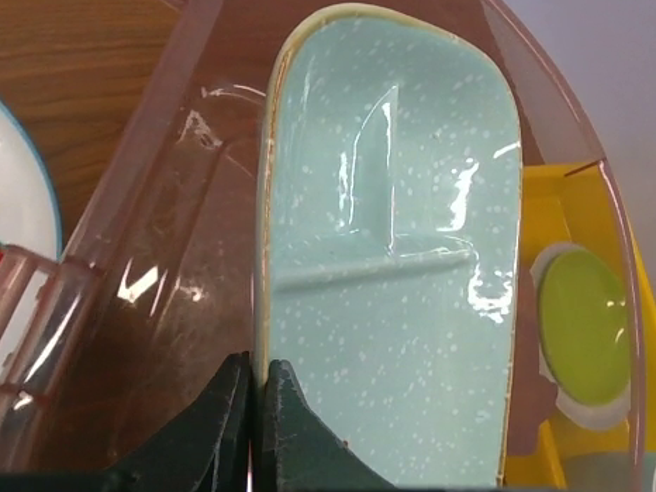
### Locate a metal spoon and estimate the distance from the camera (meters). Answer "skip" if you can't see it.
skip

